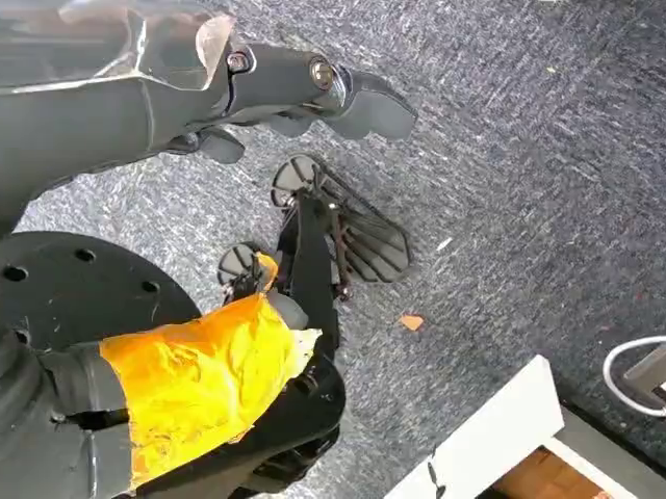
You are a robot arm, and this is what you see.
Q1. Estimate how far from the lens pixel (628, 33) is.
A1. 0.461 m

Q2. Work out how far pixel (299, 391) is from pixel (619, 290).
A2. 0.424 m

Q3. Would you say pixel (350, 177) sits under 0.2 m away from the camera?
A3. No

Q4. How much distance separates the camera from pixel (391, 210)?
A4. 0.576 m

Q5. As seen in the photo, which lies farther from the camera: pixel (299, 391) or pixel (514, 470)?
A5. Pixel (514, 470)

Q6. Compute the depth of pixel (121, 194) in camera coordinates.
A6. 0.709 m

